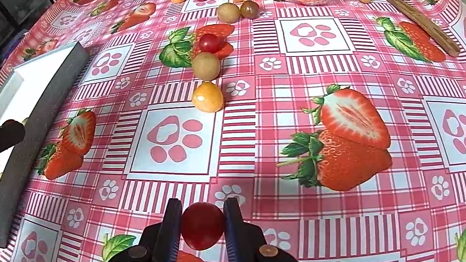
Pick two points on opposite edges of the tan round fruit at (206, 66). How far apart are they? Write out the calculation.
Actual span ≈ 2.4 cm
Edges: (191, 66), (220, 66)
Apparent span = 220 − 191 = 29 px
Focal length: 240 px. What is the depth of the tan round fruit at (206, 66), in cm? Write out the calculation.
Distance from the camera = focal length × actual span / apparent span = 240 × 2.4 / 29 = 19.9 cm
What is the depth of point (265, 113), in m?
0.174
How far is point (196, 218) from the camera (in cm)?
11.0
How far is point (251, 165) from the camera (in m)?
0.157
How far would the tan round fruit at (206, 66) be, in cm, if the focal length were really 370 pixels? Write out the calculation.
Distance from the camera = focal length × actual span / apparent span = 370 × 2.4 / 29 = 30.6 cm
